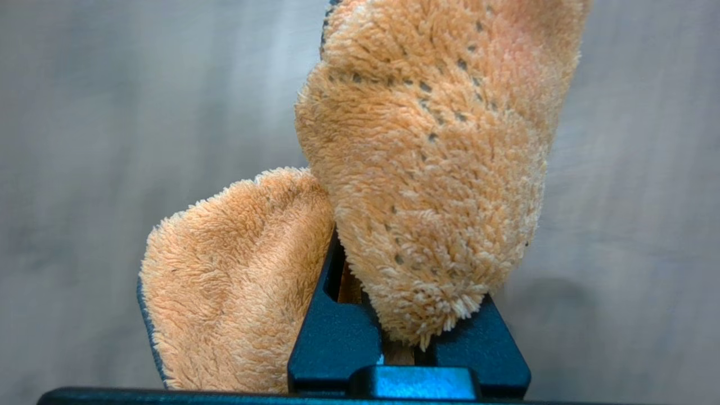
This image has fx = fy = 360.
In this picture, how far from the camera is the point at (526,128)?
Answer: around 8 cm
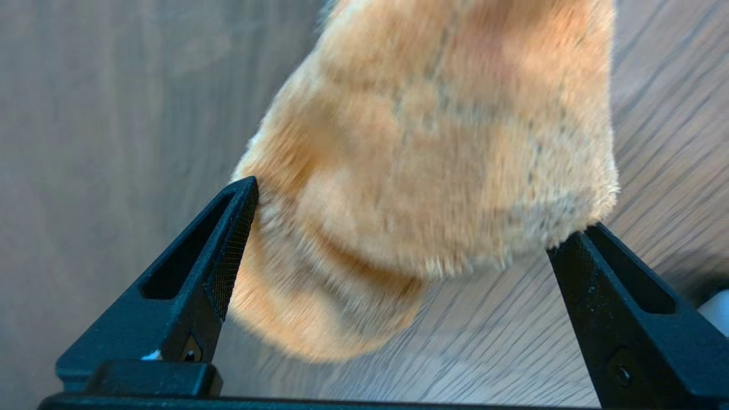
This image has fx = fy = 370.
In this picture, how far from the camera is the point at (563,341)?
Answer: around 19 cm
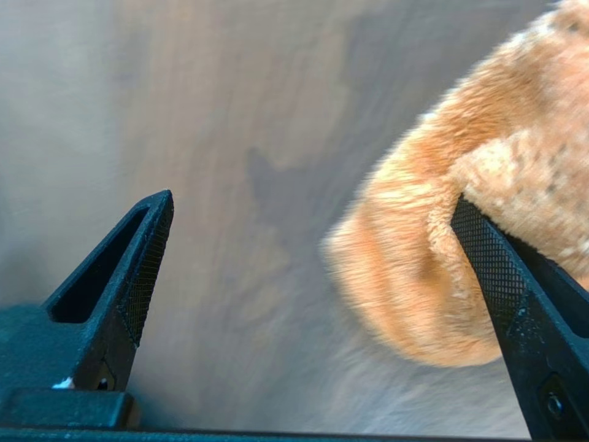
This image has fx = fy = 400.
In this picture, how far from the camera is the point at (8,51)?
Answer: around 24 cm
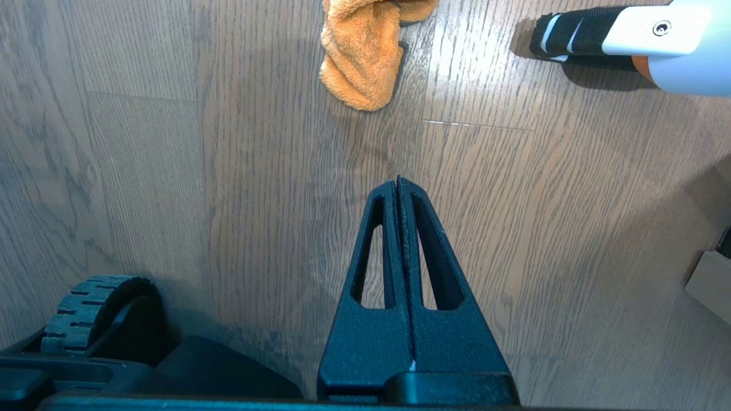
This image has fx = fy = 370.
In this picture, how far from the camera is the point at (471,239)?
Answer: around 45 cm
